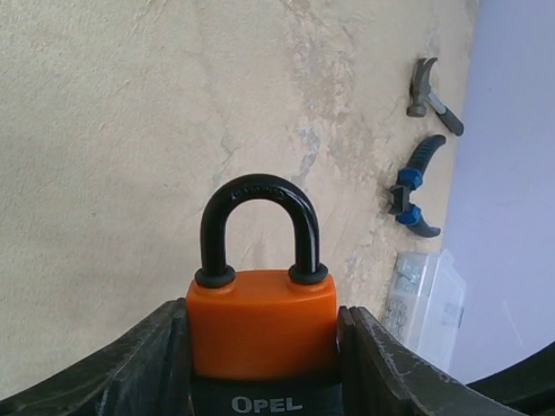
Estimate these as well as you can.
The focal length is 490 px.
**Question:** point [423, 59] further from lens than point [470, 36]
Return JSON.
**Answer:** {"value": false}

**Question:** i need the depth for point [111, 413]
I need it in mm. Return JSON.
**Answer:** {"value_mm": 74}

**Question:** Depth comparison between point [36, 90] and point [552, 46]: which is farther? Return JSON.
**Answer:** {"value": "point [552, 46]"}

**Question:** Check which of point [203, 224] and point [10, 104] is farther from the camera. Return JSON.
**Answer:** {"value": "point [10, 104]"}

